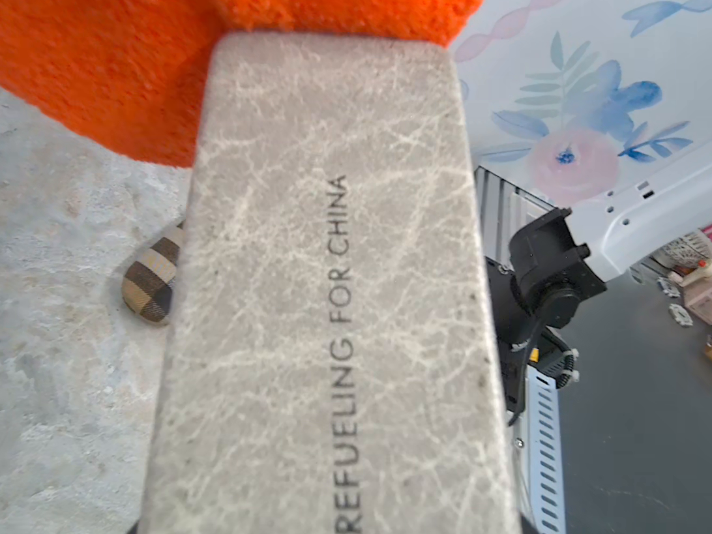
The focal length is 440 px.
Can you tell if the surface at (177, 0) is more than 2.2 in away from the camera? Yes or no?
Yes.
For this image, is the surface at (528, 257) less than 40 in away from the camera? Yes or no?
Yes.
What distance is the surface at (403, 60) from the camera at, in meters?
0.113 m.
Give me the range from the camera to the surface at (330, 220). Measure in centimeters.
9.5 cm.
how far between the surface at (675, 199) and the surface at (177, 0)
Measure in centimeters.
42.2 cm.
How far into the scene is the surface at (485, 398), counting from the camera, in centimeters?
8.1 cm.
